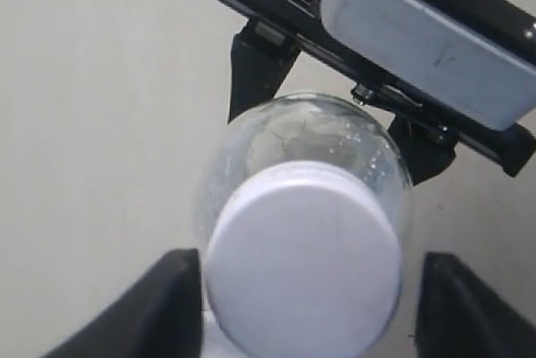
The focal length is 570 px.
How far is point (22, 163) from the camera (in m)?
0.393
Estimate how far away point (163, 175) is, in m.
0.369
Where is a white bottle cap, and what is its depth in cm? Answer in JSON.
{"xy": [303, 266], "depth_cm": 10.7}
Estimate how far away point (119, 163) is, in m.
0.376
